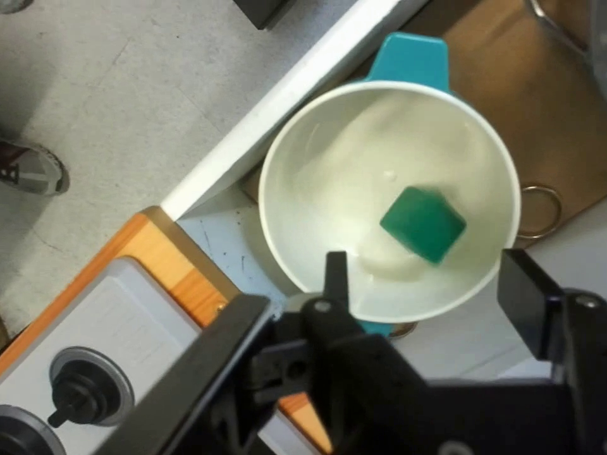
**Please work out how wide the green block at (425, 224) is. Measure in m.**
Just about 0.041 m.

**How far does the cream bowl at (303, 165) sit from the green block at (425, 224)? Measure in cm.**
Roughly 7.6 cm.

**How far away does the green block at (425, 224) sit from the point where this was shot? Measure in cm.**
Estimated at 25.8 cm.

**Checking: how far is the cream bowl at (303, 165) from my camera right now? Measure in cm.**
The camera is 25.9 cm from the cream bowl at (303, 165).

